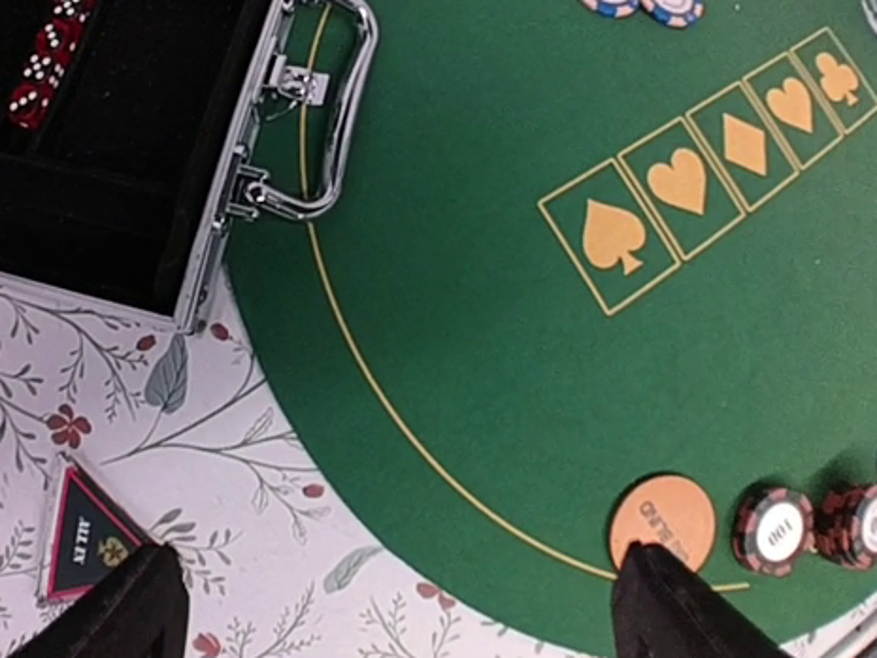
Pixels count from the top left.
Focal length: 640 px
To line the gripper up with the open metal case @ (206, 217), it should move 68 millimetres left and 5 millimetres up.
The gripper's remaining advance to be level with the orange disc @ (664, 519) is 102 millimetres.
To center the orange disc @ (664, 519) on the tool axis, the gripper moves 108 millimetres right and 111 millimetres down.
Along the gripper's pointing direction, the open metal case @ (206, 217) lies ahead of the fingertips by 141 millimetres.
